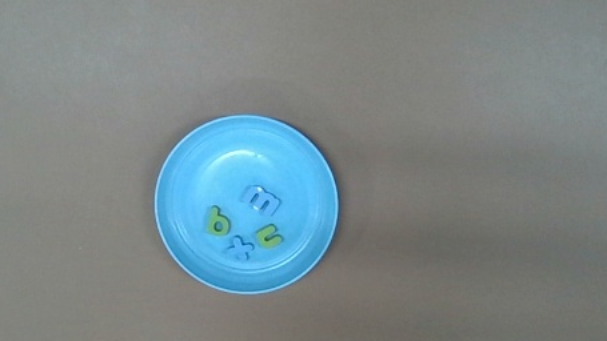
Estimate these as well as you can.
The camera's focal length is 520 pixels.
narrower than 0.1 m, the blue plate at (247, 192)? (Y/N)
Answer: N
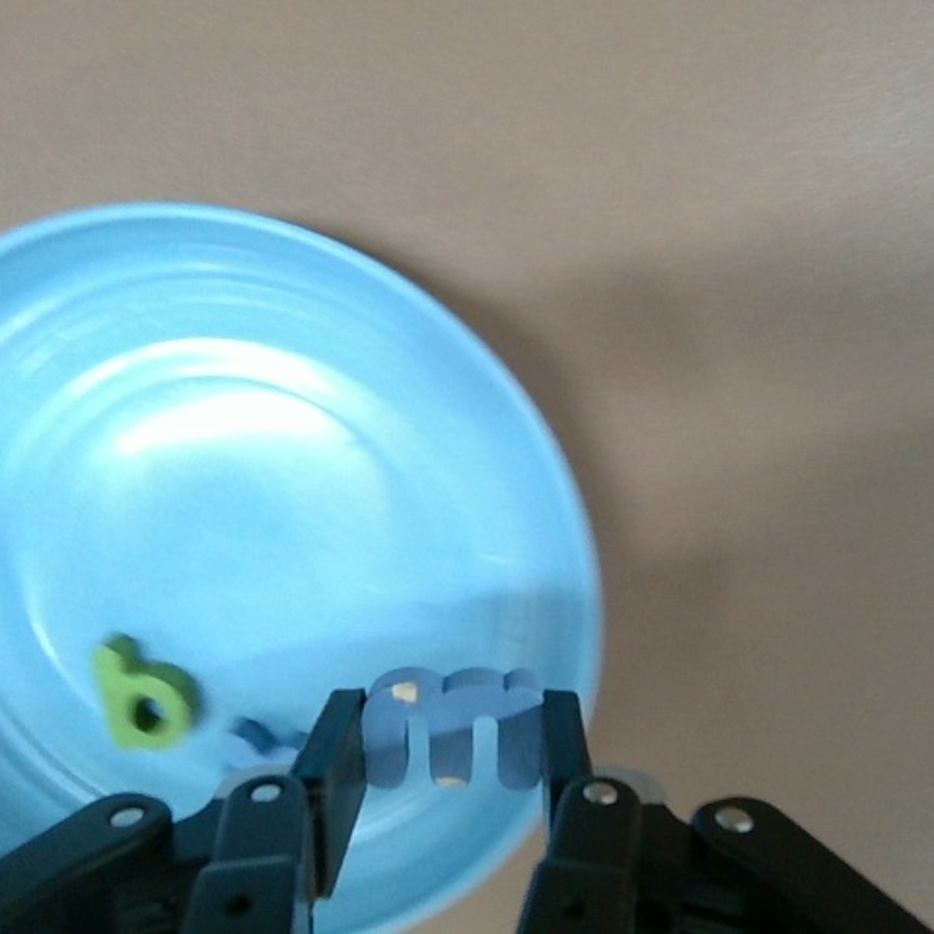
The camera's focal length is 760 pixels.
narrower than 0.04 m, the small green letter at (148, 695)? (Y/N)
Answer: Y
